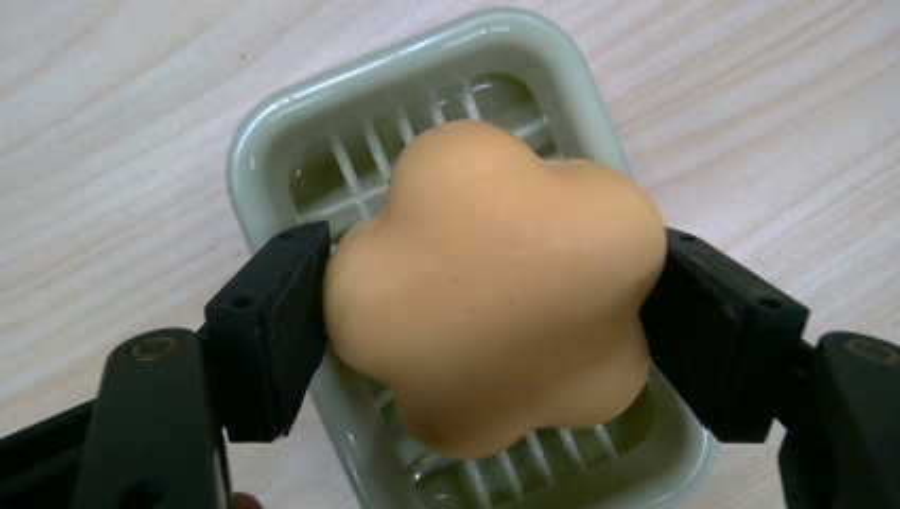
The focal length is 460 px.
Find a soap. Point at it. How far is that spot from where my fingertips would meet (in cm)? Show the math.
Where the fingertips would meet: pixel (491, 281), depth ≈ 11.2 cm
Soap: pixel (489, 281), depth ≈ 7.5 cm
Forward = object depth − fingertip depth = 7.5 − 11.2 = -3.7 cm
Right of the fingertips ≈ -0.4 cm
Down from the fingertips ≈ -0.2 cm
Distance = √(forward² + right² + down²) = √((-3.7)² + (-0.4)² + (-0.2)²) = 3.7 cm
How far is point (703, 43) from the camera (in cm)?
13.4
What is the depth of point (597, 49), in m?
0.133
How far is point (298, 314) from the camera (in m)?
0.078
